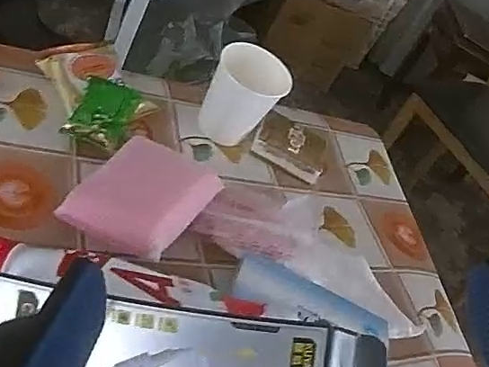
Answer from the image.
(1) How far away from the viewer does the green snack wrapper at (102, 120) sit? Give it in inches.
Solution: Relative to the camera, the green snack wrapper at (102, 120) sits at a depth of 17.0in.
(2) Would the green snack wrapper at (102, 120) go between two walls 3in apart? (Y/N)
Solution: Y
